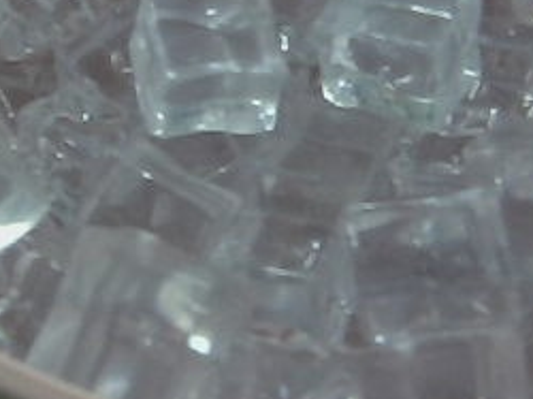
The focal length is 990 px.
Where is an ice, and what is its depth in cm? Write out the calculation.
Location: (207, 60)
Edges: (133, 62), (282, 59)
Apparent size = √((282 - 133)² + (62 - 59)²) = 149 px
Real size ≈ 2.7 cm
Distance = focal length × real size / apparent size = 990 × 2.7 / 149 = 17.9 cm
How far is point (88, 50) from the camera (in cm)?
18.3
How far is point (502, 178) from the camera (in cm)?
16.1
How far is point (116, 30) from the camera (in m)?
0.186
